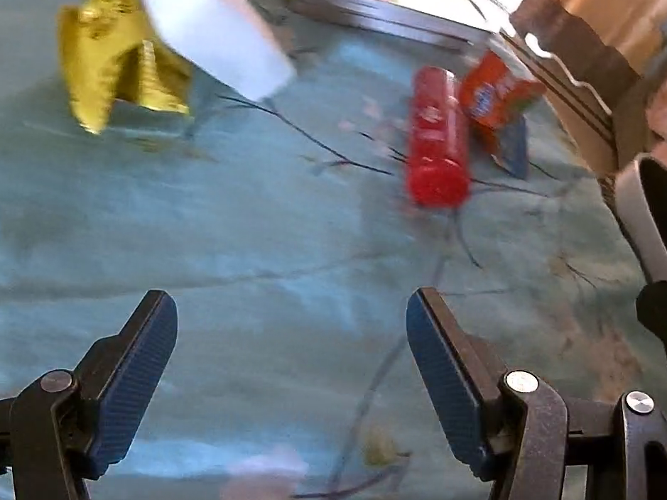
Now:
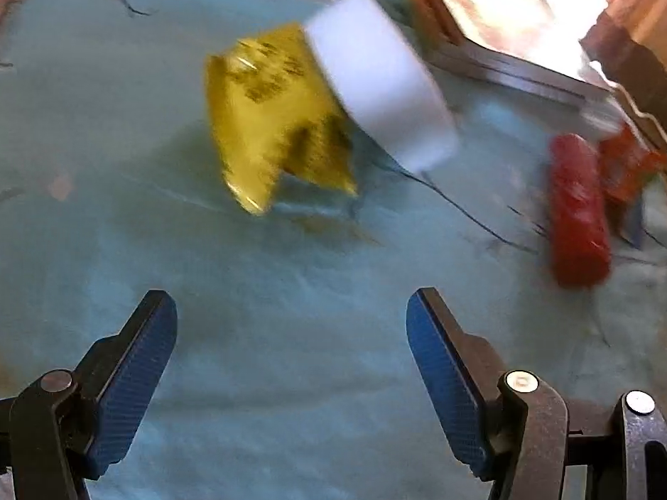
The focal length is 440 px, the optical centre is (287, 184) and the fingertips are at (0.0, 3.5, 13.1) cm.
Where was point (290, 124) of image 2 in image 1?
[118, 54]
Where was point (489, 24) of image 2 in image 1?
out of view
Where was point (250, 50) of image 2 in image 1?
[96, 0]
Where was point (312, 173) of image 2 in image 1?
[146, 99]
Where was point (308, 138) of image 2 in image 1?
[138, 67]
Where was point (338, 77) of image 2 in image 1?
[159, 12]
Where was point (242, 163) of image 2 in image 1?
[84, 92]
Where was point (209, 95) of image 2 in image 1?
[62, 39]
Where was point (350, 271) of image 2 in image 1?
[182, 184]
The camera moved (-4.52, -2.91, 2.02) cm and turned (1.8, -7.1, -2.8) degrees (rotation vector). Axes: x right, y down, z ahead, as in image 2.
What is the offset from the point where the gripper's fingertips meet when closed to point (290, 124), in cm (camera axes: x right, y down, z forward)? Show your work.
Same point in image 1: (118, 54)
Lens distortion: too large to triangulate
Estimated depth: about 14.6 cm
Right of the camera = (x - centre x) * depth / focal length = (290 - 287) * 14.6 / 440 = 0.1 cm
Down from the camera = (y - centre y) * depth / focal length = (124 - 184) * 14.6 / 440 = -2.0 cm
From the fingertips = (right, down, depth) - fingertips = (0.1, -2.0, 14.6) - (0.0, 3.5, 13.1) = (0.1, -5.5, 1.5) cm
If I closed now, would that point be between the fingertips? no
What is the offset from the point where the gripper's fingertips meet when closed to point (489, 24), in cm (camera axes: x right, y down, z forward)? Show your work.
Same point in image 1: out of view, so can't triangulate
Estimated depth: about 25.3 cm
Right of the camera: about 13.2 cm
Down from the camera: about -10.5 cm
From the fingertips = (right, down, depth) - fingertips = (13.2, -10.5, 25.3) - (0.0, 3.5, 13.1) = (13.2, -14.0, 12.2) cm
If I closed now, would that point be between the fingertips? no
